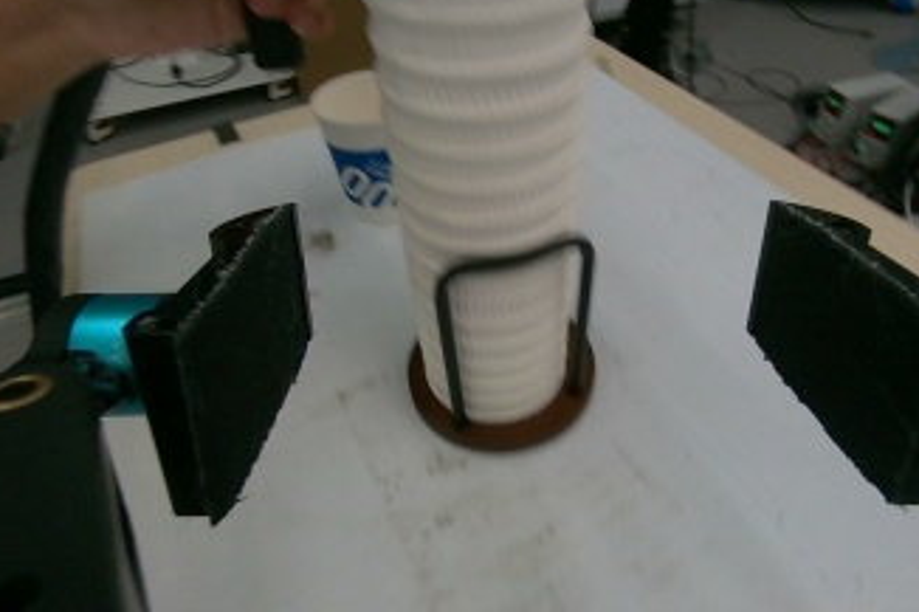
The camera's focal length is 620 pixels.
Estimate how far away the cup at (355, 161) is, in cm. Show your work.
Real size ≈ 10.5 cm
Endpoints: (341, 76), (365, 218)
Size in pixels = sqrt((365 - 341)^2 + (218 - 76)^2) = 144 px
Depth = focal length * real size / size in pixels = 620 * 10.5 / 144 = 45.2 cm
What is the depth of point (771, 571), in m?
0.271
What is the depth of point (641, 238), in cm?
44.7
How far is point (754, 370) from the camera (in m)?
0.353
